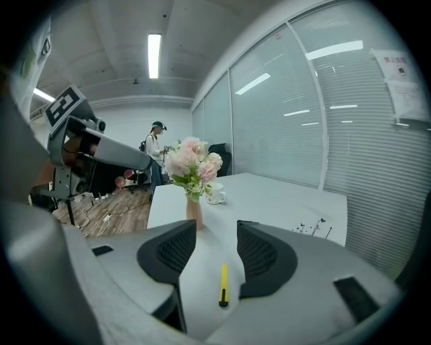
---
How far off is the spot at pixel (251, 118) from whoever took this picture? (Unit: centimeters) 107.3
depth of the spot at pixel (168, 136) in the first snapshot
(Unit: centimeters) 312.2
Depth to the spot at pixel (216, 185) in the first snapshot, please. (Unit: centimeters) 54.9
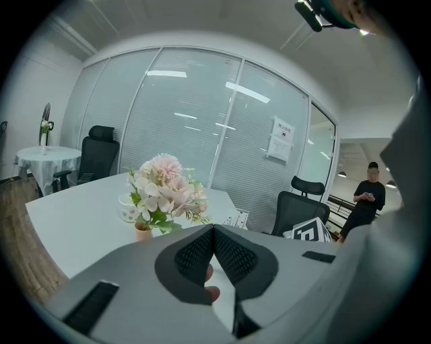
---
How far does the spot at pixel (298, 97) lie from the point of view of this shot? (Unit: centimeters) 99.1
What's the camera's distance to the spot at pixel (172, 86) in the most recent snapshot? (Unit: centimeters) 86.6
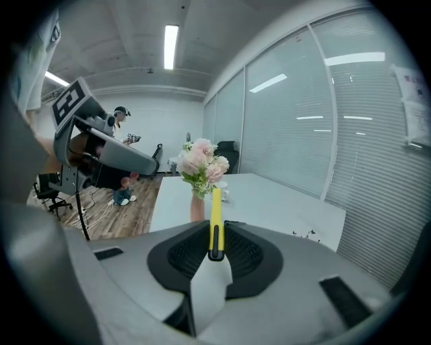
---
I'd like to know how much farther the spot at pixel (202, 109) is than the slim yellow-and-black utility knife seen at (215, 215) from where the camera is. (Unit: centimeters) 315.5
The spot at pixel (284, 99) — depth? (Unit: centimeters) 75.3
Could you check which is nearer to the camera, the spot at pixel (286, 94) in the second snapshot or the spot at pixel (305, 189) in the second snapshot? spot at pixel (305, 189) in the second snapshot
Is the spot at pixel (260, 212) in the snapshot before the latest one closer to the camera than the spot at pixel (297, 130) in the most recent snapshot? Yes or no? no
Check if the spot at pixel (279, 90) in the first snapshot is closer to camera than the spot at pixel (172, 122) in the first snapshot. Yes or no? yes
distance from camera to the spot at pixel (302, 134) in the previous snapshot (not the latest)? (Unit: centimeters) 107.1
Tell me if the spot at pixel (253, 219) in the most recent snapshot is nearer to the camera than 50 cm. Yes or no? yes
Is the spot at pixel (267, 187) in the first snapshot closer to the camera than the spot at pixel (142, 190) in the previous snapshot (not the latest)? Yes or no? no
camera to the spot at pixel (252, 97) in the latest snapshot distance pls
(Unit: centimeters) 113.6
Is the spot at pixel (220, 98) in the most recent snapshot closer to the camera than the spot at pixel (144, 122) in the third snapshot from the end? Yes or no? yes
